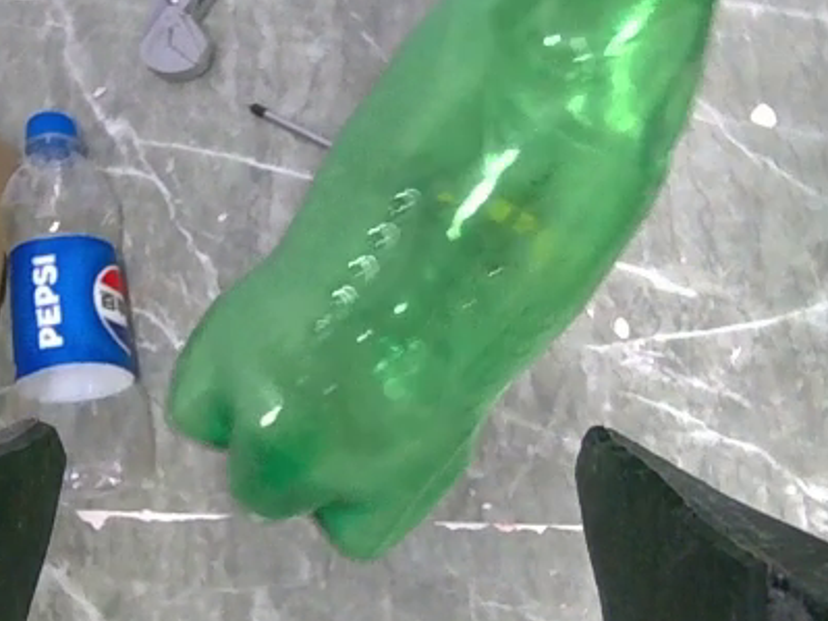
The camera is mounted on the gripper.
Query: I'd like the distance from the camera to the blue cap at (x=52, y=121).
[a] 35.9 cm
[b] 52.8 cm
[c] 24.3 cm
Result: [b] 52.8 cm
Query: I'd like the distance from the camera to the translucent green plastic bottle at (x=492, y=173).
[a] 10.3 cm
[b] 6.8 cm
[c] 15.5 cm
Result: [c] 15.5 cm
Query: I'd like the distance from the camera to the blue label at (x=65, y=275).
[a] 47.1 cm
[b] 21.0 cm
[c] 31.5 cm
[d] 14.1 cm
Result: [a] 47.1 cm
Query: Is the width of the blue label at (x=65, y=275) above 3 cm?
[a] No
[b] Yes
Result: [b] Yes
